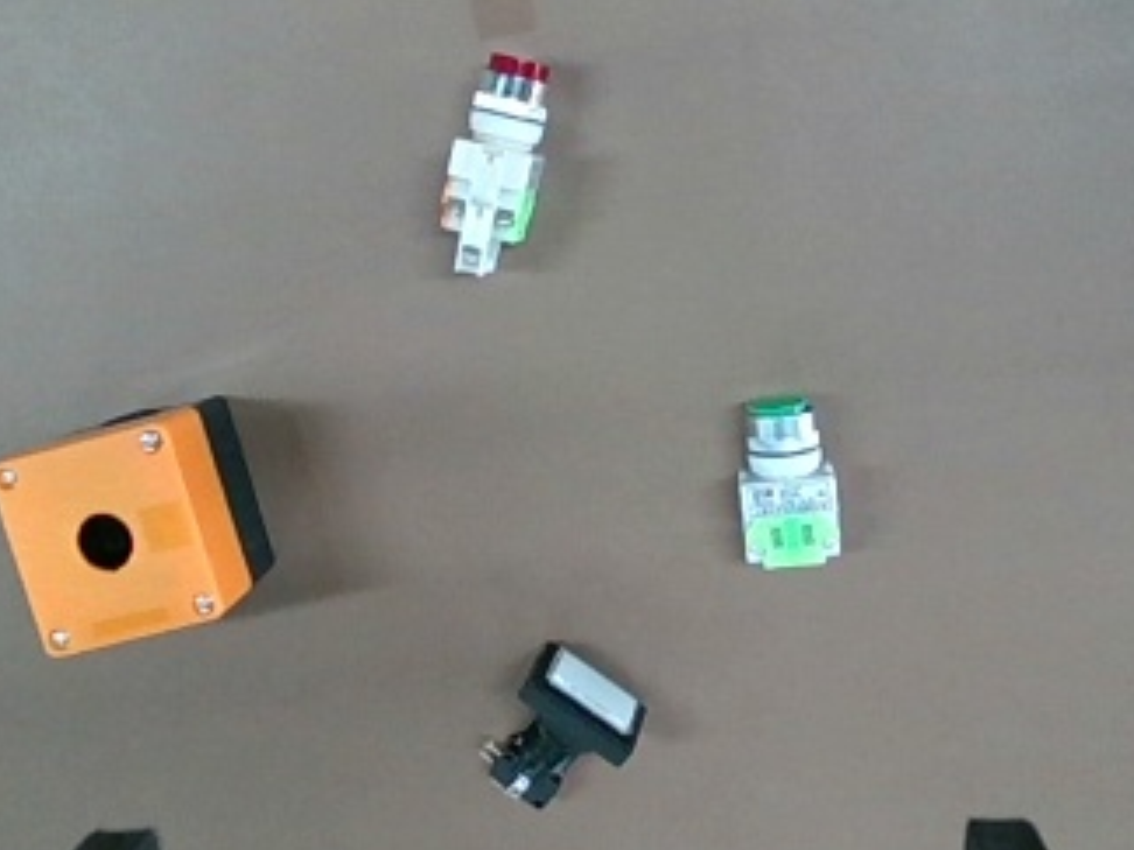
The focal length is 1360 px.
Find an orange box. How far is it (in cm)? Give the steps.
Position in the image: (131, 519)
Edge pixels: (20, 564), (255, 494)
Span in the image = √((255 − 20)² + (564 − 494)²) = 245 px
True span ≈ 8.9 cm
Distance from the camera = focal length × true span ÷ span in the image = 1360 × 8.9 ÷ 245 = 49.4 cm
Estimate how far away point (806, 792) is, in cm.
57.1
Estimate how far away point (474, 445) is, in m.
0.555
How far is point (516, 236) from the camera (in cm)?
51.8
